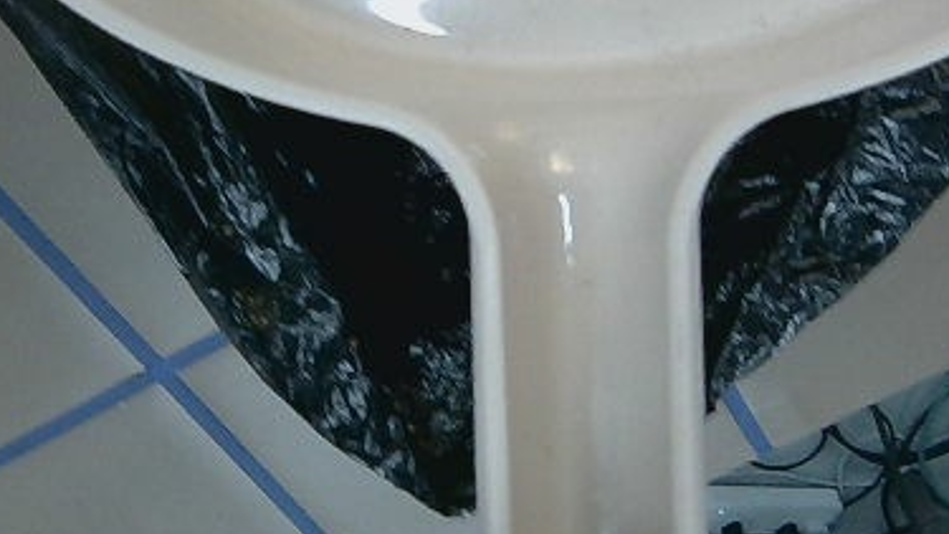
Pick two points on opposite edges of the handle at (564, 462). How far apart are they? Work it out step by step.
True size ≈ 2.8 cm
Endpoints: (475, 464), (698, 461)
Apparent size = sqrt((698 - 475)^2 + (464 - 461)^2) = 223 px
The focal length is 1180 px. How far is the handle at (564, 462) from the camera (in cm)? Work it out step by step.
Depth = focal length * true size / apparent size = 1180 * 2.8 / 223 = 14.8 cm
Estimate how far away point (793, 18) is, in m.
0.202
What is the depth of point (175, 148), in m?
0.329
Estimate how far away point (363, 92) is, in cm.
16.6
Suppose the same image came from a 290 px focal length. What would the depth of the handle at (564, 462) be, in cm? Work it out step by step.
Depth = focal length * true size / apparent size = 290 * 2.8 / 223 = 3.6 cm
